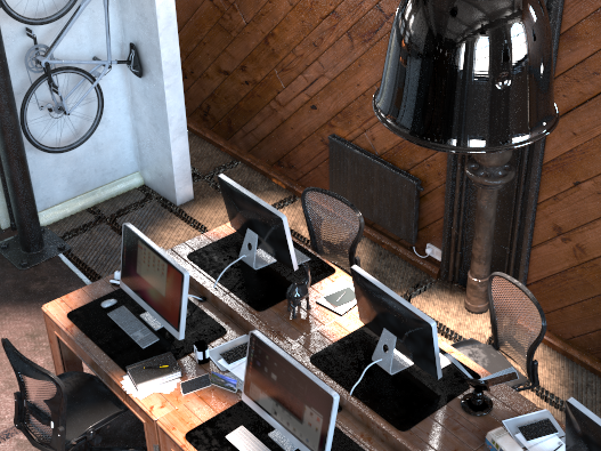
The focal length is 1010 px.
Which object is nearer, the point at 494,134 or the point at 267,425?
the point at 494,134

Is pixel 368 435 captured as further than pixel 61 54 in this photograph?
No

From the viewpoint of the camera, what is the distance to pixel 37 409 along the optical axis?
6078 mm

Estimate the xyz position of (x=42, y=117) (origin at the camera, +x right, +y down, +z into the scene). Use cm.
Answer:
(-202, -85, 818)

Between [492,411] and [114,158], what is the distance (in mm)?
4594

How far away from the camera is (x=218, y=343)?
638 cm

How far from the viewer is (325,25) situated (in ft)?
26.3

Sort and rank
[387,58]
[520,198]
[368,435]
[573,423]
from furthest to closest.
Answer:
[520,198]
[368,435]
[573,423]
[387,58]

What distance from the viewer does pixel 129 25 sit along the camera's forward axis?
844 centimetres

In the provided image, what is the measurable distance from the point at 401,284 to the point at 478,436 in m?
2.50

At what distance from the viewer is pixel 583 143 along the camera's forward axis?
6476 mm

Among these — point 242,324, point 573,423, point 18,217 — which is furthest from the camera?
point 18,217

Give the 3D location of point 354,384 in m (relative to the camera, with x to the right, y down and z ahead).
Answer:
(0.32, 0.95, 6.03)

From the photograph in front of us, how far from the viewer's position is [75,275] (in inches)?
324

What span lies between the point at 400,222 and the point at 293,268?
158 cm

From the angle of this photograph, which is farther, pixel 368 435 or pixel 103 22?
pixel 103 22

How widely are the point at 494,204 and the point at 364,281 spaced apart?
1.62m

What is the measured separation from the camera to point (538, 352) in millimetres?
7333

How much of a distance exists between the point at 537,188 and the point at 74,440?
3441 mm

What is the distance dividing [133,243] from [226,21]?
128 inches

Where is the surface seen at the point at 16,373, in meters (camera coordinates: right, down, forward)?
(-1.66, 0.87, 6.07)

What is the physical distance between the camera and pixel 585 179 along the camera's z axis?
21.6 feet

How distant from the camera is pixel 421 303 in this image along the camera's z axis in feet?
25.7
